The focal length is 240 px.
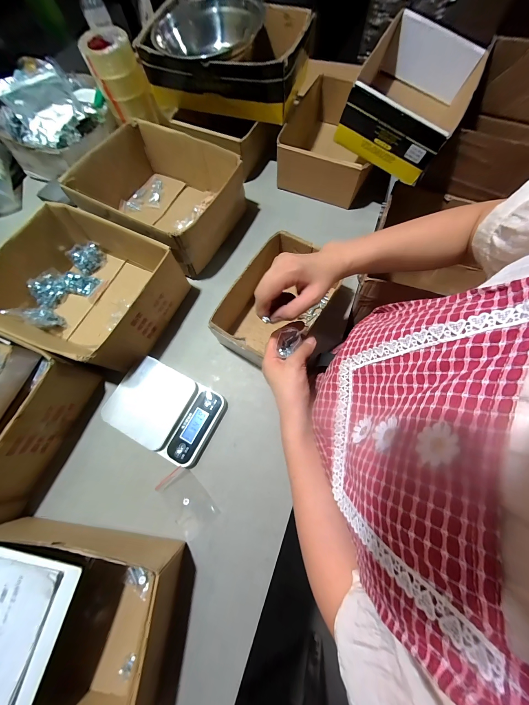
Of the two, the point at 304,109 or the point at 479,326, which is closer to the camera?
the point at 479,326

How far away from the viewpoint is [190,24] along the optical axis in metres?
0.61

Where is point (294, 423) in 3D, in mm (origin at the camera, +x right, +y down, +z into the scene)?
(39, 90, 308)

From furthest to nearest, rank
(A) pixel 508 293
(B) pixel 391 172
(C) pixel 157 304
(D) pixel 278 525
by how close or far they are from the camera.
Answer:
(B) pixel 391 172 > (C) pixel 157 304 > (D) pixel 278 525 > (A) pixel 508 293

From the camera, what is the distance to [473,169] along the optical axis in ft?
1.70

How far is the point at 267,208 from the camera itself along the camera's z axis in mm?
651

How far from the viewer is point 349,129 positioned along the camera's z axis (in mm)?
501

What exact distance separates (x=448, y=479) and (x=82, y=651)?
563mm

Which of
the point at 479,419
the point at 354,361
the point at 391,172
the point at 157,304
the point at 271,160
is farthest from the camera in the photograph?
the point at 271,160

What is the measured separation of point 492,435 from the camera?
14.1 centimetres

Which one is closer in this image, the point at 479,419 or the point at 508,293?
the point at 479,419

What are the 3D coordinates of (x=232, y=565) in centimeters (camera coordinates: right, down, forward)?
(-5.2, 34.7, 39.5)

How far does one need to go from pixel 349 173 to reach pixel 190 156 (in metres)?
0.39

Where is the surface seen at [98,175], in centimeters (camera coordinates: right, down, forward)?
(-39.8, -42.3, 58.0)

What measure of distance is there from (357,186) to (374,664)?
763 millimetres

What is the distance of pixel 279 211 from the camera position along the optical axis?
2.150 ft

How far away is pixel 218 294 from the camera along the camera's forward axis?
56.4cm

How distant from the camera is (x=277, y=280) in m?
0.30

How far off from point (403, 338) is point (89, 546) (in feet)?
1.58

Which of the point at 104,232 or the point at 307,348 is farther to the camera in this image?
the point at 104,232

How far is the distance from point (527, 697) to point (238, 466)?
1.265 feet

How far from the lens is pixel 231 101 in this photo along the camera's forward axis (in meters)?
0.58

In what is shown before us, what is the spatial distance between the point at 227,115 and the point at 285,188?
0.726 feet
